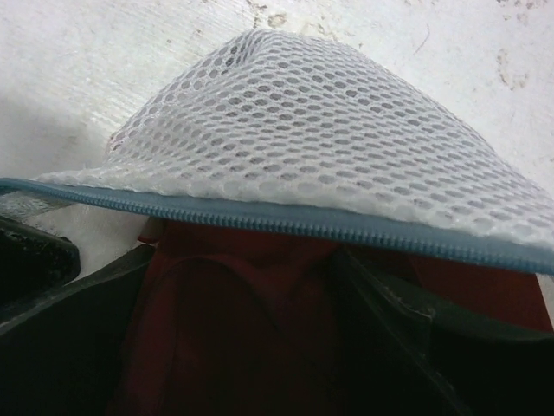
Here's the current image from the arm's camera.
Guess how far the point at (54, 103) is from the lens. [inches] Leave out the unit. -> 6.6
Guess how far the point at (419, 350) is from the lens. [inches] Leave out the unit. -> 2.6
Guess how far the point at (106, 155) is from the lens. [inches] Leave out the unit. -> 6.7
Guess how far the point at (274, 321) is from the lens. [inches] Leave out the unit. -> 4.6
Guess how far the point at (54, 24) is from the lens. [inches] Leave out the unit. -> 6.7
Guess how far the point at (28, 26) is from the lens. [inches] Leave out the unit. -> 6.5
